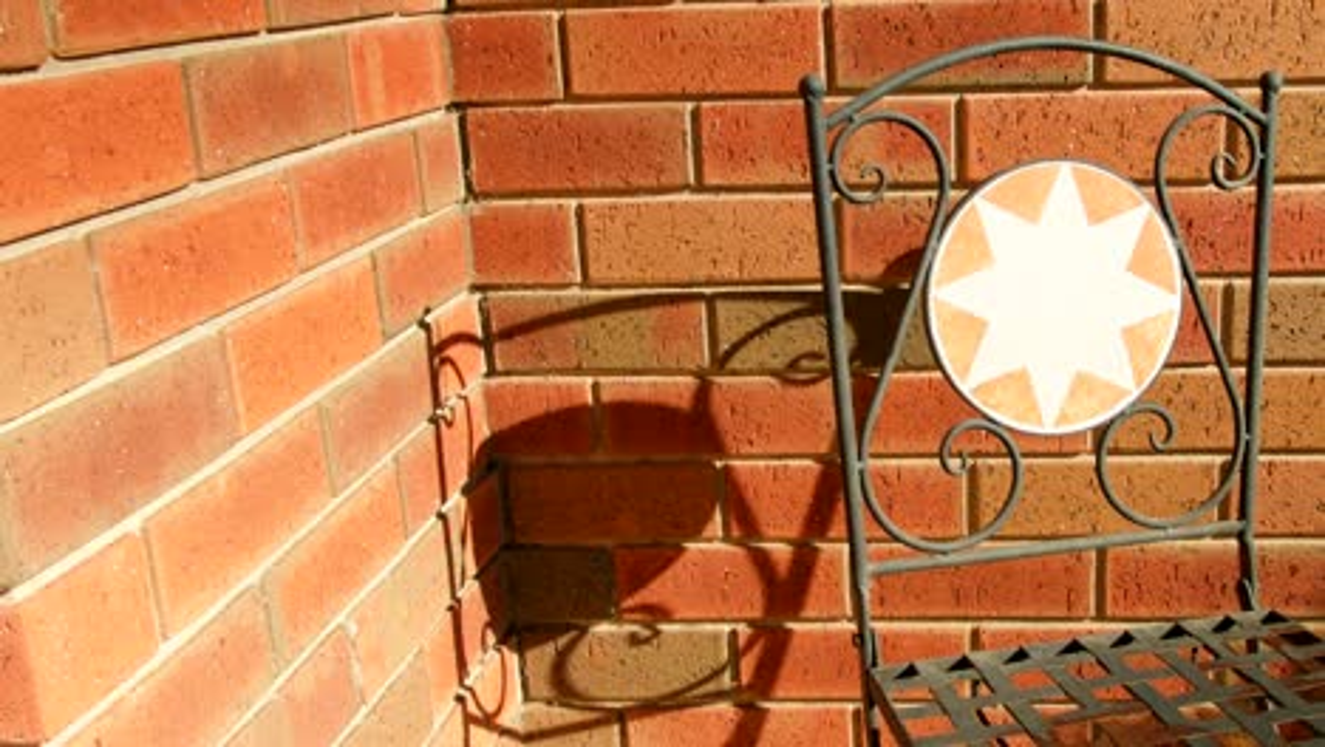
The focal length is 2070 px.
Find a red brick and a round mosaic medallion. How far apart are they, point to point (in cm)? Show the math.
Red brick: at (1088, 131), depth ≈ 173.4 cm
Round mosaic medallion: at (1054, 295), depth ≈ 163.4 cm
Offset in the image plane ≈ 14.9 cm
Depth offset = 173.4 − 163.4 = 10.0 cm
Straight-line distance = √(offset in the image plane² + depth offset²) = √(14.9² + 10.0²) = 17.9 cm
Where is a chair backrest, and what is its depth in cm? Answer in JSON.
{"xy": [1057, 309], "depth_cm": 163.7}
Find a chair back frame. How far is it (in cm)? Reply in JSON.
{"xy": [949, 451], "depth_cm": 174.7}
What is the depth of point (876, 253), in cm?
178.1
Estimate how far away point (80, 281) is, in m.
1.277
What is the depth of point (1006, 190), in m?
1.623
